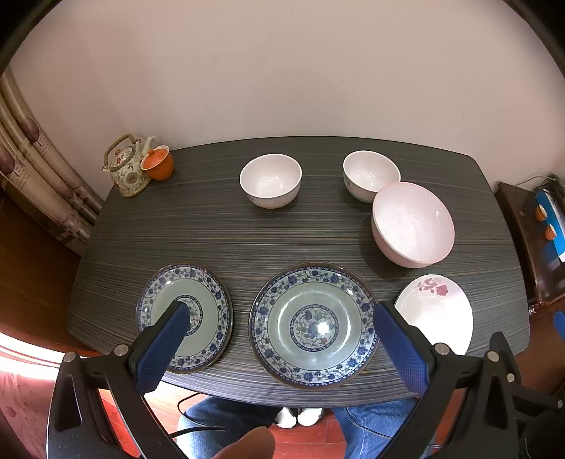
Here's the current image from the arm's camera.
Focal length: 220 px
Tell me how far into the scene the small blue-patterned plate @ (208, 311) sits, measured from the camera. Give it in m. About 0.331 metres
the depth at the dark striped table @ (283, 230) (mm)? About 393 millimetres
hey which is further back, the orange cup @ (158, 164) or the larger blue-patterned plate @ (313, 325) The orange cup
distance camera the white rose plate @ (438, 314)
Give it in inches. About 11.3 inches
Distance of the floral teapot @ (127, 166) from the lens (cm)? About 43.3 centimetres
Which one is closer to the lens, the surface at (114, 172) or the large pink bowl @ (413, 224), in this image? The large pink bowl @ (413, 224)
